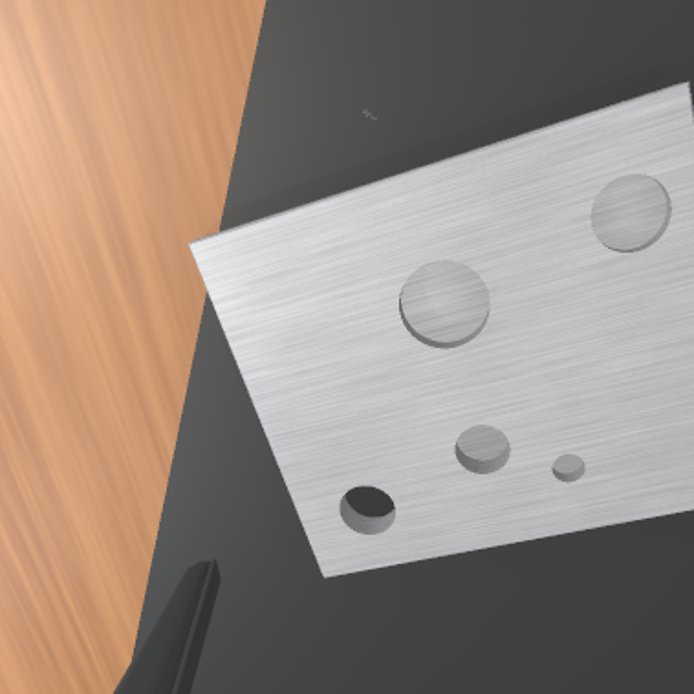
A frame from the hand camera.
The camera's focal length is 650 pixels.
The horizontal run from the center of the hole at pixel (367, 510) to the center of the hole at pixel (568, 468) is 5.7 centimeters.
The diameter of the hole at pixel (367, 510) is 1.6 centimeters.
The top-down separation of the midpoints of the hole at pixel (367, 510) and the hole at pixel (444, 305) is 6.4 centimeters.
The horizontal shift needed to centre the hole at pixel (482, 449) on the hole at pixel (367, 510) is 3.8 centimeters.
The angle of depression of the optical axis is 69°.
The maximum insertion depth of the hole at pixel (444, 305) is 0.5 centimeters.
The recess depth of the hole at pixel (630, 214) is 0.4 centimeters.
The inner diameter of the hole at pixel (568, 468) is 0.9 centimeters.
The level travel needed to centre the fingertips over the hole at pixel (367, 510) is 5.1 centimeters.
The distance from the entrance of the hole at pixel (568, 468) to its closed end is 0.5 centimeters.
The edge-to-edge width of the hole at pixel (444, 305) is 2.3 centimeters.
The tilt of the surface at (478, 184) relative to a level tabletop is 0°.
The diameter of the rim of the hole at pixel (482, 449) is 1.5 centimeters.
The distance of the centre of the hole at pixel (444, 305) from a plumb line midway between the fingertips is 2.0 centimeters.
